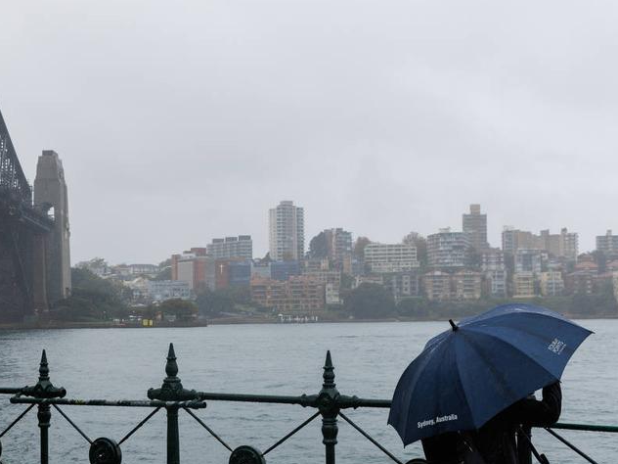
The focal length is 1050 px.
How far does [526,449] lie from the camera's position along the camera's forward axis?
3955mm

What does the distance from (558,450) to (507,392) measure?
24367 mm

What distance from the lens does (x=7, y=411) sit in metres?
30.0

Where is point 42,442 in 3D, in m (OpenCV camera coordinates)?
(-1.40, 1.12, 5.44)

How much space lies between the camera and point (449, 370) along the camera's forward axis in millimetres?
3543

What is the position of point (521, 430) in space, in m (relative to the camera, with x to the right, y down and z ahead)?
(0.76, 0.71, 3.89)

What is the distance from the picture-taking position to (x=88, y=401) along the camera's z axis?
556 cm

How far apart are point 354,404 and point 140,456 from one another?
19.6 m

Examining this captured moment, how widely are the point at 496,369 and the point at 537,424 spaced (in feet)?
1.13

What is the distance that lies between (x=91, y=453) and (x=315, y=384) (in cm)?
3709

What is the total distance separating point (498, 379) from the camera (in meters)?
3.49

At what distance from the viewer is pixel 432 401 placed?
353 centimetres

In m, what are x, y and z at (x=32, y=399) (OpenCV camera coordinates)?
(-1.46, 0.89, 5.44)

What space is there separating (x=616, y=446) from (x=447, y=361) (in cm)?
2433

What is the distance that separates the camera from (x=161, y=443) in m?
25.5

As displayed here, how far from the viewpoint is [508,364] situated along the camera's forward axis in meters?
3.51

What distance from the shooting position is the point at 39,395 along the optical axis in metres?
5.44

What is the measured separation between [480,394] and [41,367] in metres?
2.91
